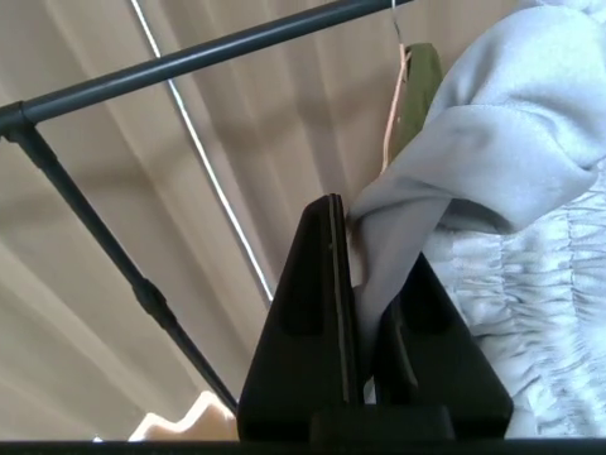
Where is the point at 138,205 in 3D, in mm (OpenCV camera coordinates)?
(-295, -40, 747)

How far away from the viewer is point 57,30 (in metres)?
0.550

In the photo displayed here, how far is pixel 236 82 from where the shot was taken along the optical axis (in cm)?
65.4

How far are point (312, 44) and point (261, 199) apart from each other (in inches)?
11.64

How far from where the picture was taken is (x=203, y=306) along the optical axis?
96.5 centimetres

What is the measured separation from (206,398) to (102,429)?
0.290 meters

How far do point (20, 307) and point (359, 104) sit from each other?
76.4cm

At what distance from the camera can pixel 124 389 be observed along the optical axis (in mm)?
1080

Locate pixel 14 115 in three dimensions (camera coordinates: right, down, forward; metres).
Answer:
(-0.247, -0.096, 0.359)

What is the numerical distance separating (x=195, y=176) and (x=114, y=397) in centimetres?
71.2

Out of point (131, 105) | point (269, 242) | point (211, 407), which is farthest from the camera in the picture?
point (211, 407)

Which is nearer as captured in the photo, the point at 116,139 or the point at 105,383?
the point at 116,139

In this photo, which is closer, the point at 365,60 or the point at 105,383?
the point at 365,60

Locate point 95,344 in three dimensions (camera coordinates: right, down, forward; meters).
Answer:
(-0.470, 0.264, 0.945)

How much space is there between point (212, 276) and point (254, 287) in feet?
0.369

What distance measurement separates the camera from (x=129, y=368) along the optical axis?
40.73 inches

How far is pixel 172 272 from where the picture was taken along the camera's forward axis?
87.3cm

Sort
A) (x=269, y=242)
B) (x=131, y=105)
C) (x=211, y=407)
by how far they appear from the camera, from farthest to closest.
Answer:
(x=211, y=407)
(x=269, y=242)
(x=131, y=105)

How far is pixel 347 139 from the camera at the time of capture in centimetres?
80.0

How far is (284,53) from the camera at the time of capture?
653 millimetres

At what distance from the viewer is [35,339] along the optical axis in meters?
0.889

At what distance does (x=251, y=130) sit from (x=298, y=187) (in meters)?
0.160

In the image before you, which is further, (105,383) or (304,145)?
(105,383)
